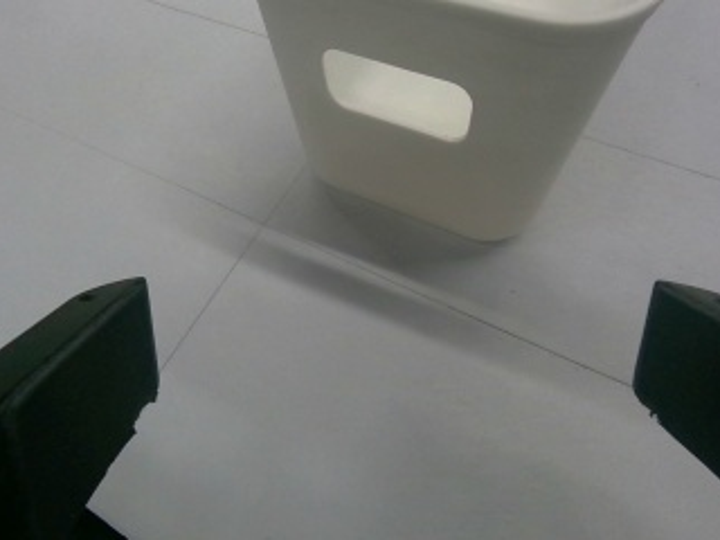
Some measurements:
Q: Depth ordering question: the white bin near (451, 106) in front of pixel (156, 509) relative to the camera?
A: No
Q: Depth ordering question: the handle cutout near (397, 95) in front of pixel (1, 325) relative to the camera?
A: No
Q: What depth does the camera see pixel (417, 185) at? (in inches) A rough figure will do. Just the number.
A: 6
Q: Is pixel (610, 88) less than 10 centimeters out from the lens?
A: No
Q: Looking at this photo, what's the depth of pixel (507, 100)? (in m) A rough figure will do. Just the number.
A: 0.11
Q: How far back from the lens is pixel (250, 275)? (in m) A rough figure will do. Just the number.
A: 0.18
